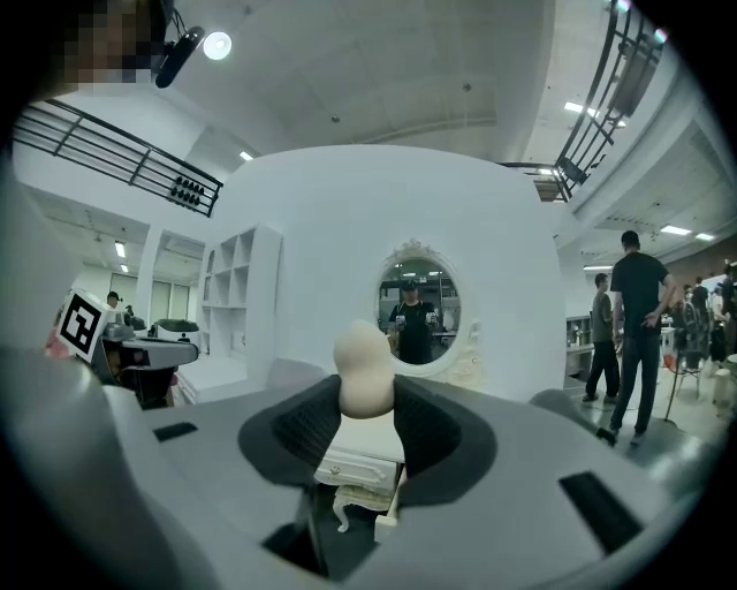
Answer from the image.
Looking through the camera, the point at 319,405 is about 7.5 centimetres away.
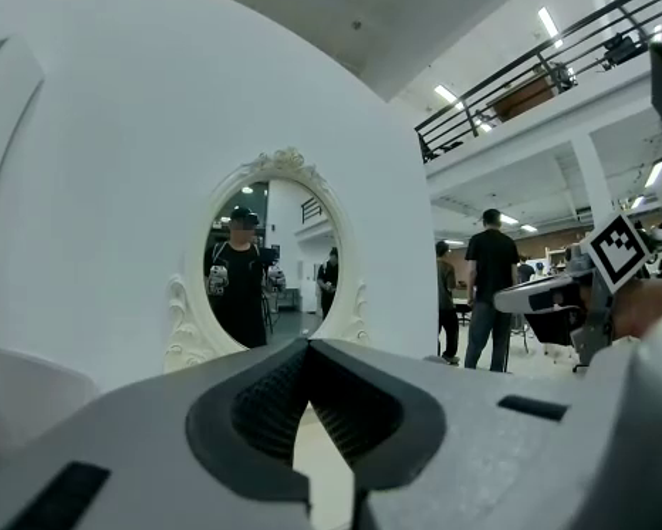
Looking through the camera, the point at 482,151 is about 231.7 centimetres away.
